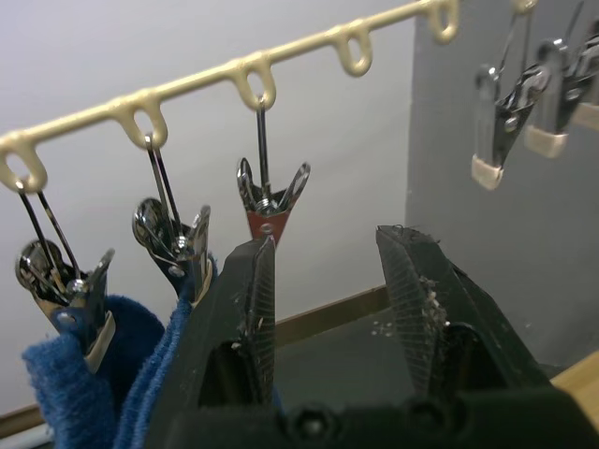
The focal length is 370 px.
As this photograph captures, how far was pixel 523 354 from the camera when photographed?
2.41 inches

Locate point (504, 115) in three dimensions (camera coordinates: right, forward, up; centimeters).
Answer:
(9.3, 16.9, 4.8)

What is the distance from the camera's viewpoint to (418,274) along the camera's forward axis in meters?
0.07

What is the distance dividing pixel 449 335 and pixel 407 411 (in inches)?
0.64

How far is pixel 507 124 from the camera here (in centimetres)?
17.0

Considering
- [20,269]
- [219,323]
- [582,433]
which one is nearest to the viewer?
[582,433]

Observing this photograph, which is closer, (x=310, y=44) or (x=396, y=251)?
(x=396, y=251)

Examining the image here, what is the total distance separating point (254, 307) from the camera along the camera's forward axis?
7.1cm

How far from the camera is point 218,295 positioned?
0.243ft

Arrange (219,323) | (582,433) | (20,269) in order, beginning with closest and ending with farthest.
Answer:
(582,433)
(219,323)
(20,269)

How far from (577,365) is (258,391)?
13.16 inches

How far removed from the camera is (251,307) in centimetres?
7.0

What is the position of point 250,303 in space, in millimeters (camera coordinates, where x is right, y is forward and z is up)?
(-10, 71, -16)

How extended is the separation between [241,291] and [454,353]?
0.04 metres

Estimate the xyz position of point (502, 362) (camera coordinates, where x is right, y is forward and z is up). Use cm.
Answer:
(3.3, 6.1, -2.4)

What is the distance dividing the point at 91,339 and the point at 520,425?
0.511ft

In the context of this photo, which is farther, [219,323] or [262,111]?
[262,111]

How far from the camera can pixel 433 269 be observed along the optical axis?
75 millimetres

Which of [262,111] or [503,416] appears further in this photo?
[262,111]

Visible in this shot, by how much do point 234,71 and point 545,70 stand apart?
0.14m

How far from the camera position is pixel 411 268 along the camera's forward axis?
0.08 metres

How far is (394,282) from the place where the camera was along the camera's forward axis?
88mm
